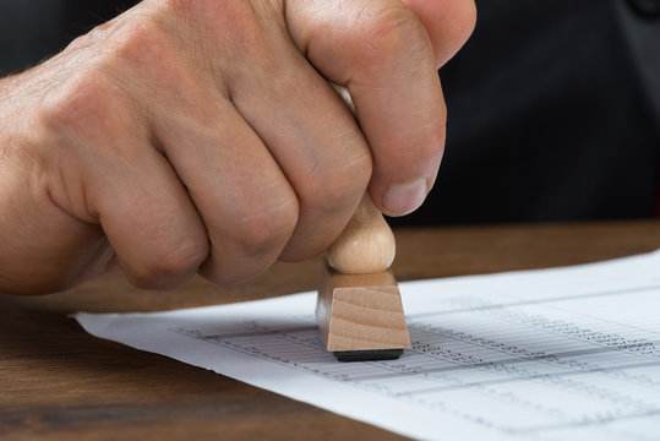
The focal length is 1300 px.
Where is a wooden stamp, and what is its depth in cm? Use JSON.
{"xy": [363, 292], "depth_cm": 32.8}
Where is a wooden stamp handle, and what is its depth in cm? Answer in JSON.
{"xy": [363, 233], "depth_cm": 35.0}
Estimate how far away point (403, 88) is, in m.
0.331
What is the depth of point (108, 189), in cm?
33.1
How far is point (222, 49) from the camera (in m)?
0.333
